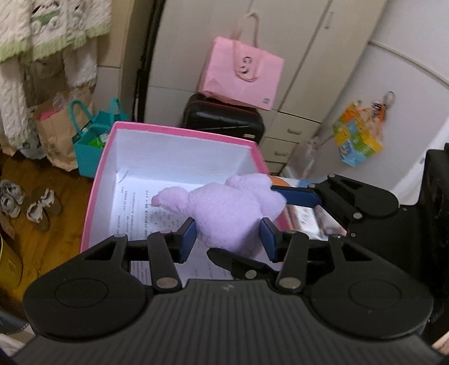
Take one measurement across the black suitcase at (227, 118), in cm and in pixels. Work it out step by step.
Actual span ≈ 35.4 cm
Endpoints: (184, 109), (264, 126)
Span in pixels = √((264 - 184)² + (126 - 109)²) = 82 px
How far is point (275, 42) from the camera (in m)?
0.81
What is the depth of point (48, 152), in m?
0.71
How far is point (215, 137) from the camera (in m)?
0.29
